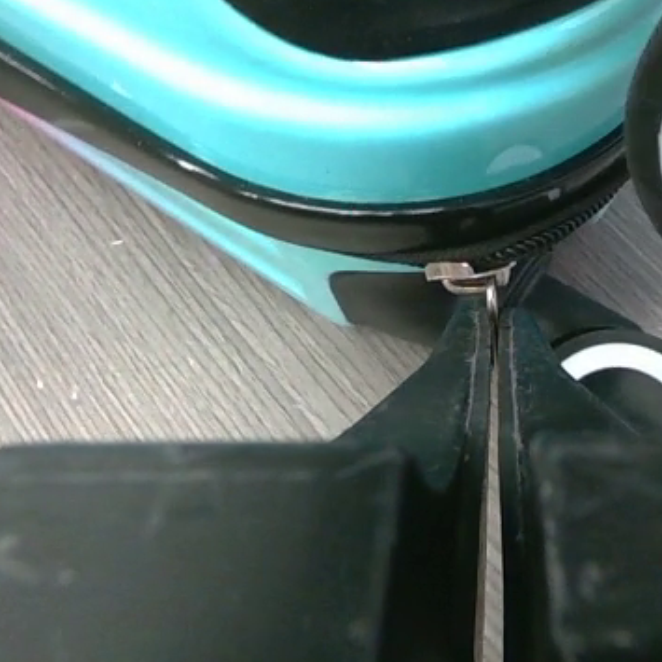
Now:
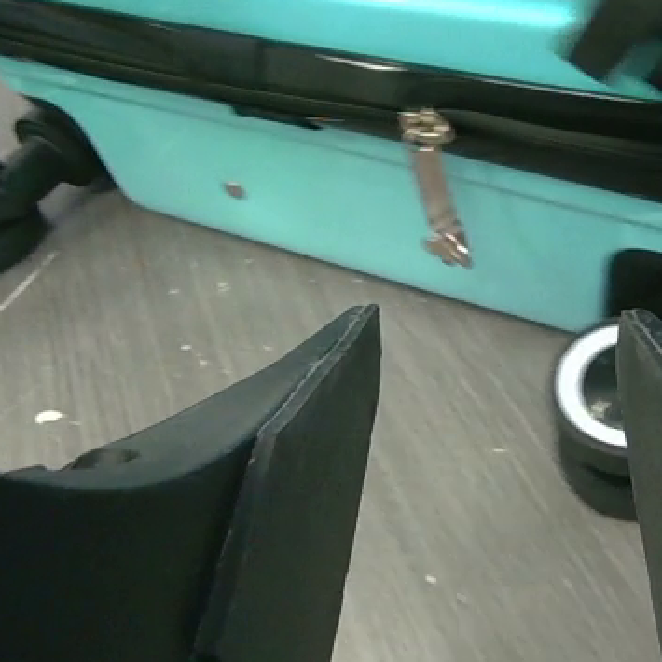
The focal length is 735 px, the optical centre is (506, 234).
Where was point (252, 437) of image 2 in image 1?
on the gripper
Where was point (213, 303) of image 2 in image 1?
out of view
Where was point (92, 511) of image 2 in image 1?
on the gripper
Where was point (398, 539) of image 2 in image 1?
[12, 345]
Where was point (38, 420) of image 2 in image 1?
out of view
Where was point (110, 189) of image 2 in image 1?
out of view
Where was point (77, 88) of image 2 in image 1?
out of view
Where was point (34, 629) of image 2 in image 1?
on the gripper
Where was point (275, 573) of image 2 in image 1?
on the gripper
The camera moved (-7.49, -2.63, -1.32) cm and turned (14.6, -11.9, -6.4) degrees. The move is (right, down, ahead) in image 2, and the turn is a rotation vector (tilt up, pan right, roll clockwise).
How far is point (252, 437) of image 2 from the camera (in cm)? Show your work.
In image 1: it moves with the camera, so can't triangulate
Estimated depth ≈ 8.1 cm
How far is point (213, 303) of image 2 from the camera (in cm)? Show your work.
In image 1: out of view, so can't triangulate
Estimated depth ≈ 33.1 cm
